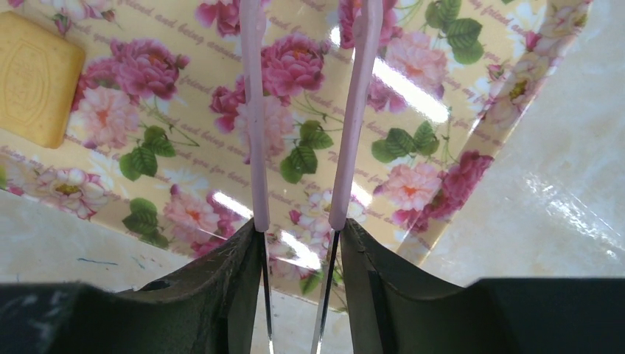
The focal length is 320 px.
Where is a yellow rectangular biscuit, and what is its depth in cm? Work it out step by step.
Pixel: (32, 77)
Edges: (16, 134), (44, 28)
Span in pixels = √((44 - 16)² + (134 - 28)²) = 110 px
Real span ≈ 5.5 cm
Depth = focal length · real span / span in pixels = 320 · 5.5 / 110 = 16.0 cm
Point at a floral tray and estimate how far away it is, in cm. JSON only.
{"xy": [442, 96], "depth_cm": 16.6}
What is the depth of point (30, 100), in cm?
15.3
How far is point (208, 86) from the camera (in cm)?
15.9
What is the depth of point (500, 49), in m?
0.159
